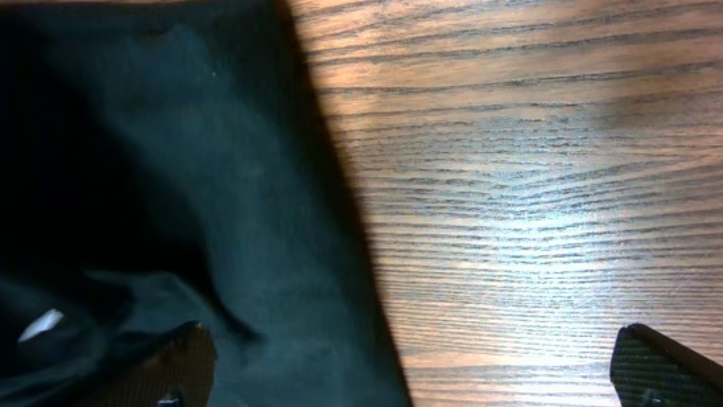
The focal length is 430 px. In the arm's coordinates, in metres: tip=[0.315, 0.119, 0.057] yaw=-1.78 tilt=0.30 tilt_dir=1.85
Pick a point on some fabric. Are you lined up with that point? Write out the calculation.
Fabric: at (174, 212)
Spot straight below the gripper: (463, 191)
Offset right in the image ≈ -0.110 m
Offset up in the image ≈ -0.017 m
Image right, in the arm's axes = (cos(yaw), sin(yaw)) = (cos(-1.78), sin(-1.78)) = (-0.208, -0.978)
Image up, in the arm's axes = (-sin(yaw), cos(yaw)) = (0.978, -0.208)
Move = offset right × image right + offset up × image up = -0.110 × (-0.208, -0.978) + (-0.017) × (0.978, -0.208) = (0.006, 0.111) m
New position = tip + move = (0.315, 0.119) + (0.006, 0.111) = (0.321, 0.230) m
Length of the move = √(0.006² + 0.111²) = 0.111 m
Lined up (within 0.02 m)? 0.111 ≥ 0.02, so no
